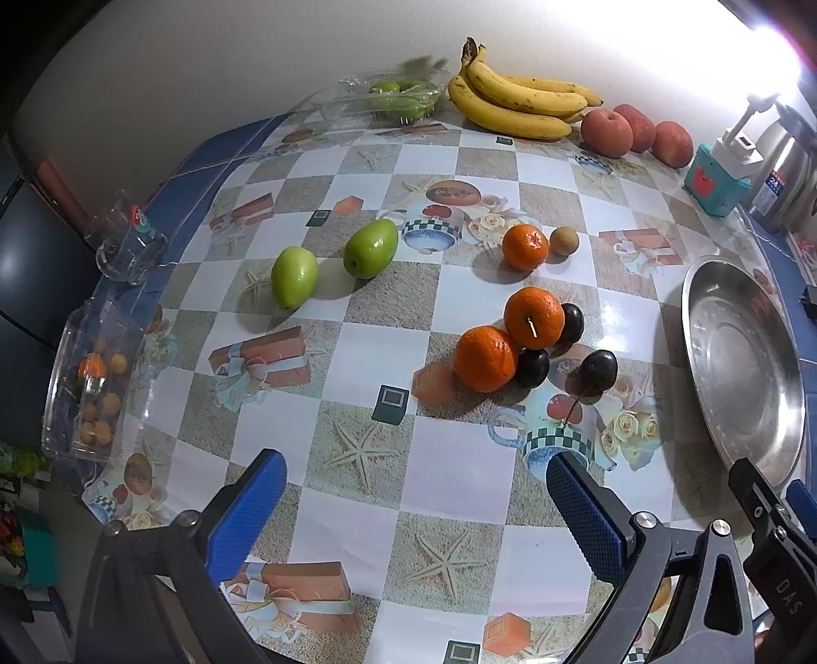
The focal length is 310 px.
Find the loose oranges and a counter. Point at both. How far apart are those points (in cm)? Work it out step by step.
Loose oranges: pixel (534, 316), depth ~ 16.6 cm
Counter: pixel (368, 347), depth ~ 22.2 cm
Difference in the image plane ~ 10.1 cm
Depth difference = 22.2 - 16.6 = 5.6 cm
Distance = sqrt(difference in the image plane**2 + depth difference**2) = sqrt(10.1**2 + 5.6**2) = 11.5 cm
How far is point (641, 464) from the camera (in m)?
0.169
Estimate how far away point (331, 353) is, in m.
0.223
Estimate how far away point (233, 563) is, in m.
0.061
